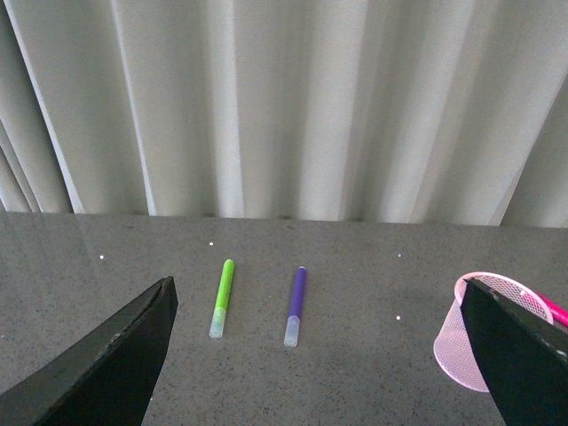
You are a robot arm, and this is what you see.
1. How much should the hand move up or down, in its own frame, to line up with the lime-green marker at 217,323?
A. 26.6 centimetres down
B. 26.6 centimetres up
A
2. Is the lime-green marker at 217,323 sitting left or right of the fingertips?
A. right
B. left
B
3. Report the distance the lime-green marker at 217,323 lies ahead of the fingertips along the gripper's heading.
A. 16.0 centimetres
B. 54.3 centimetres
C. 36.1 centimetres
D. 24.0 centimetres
D
